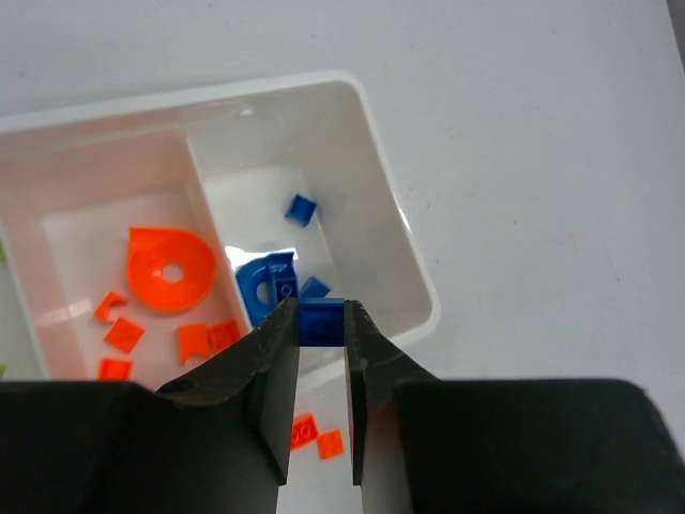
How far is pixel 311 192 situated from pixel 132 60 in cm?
14.4

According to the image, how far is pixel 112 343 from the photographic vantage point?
0.237 meters

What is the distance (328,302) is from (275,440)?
69mm

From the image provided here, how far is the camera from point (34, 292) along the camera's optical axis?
19.0cm

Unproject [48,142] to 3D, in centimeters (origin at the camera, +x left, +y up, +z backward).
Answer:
(12.6, 5.1, -17.5)

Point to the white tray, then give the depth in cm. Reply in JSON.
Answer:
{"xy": [401, 257], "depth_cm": 22.0}

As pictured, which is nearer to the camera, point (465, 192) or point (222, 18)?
point (222, 18)

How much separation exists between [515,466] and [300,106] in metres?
0.218

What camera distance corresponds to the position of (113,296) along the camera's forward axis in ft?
0.761

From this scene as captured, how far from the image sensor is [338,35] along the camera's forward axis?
32.4cm

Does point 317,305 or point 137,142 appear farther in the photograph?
point 137,142

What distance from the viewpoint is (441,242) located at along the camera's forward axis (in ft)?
1.078

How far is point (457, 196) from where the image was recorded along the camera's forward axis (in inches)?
13.38

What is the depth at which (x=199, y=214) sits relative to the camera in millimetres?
256

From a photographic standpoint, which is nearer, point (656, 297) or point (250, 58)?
point (250, 58)

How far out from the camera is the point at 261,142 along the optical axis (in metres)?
0.248

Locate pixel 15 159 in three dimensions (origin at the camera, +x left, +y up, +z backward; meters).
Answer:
(0.142, 0.045, -0.178)

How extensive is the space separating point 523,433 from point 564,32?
0.496m
